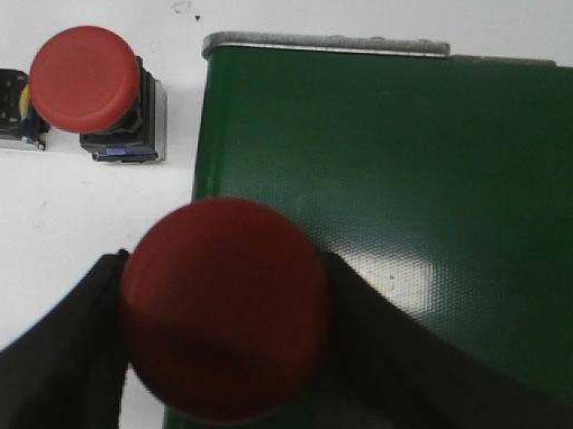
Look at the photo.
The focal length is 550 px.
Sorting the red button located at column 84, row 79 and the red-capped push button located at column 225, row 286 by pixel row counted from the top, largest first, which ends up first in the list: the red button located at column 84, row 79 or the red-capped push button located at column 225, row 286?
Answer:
the red-capped push button
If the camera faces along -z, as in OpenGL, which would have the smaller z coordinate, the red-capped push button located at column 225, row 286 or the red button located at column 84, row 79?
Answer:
the red button
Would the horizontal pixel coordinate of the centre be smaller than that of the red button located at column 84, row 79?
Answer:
no
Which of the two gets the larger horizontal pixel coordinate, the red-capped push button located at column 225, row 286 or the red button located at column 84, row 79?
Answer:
the red-capped push button
